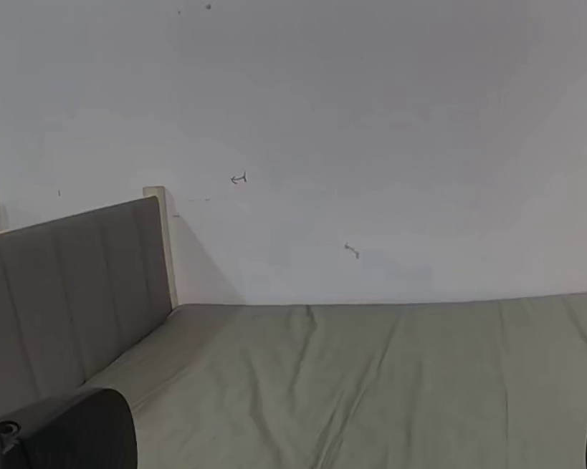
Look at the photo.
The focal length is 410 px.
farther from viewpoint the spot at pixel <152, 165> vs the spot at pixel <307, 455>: the spot at pixel <152, 165>
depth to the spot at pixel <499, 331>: 36.0 inches
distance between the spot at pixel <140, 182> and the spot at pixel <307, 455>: 39.7 inches
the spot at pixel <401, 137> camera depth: 43.3 inches
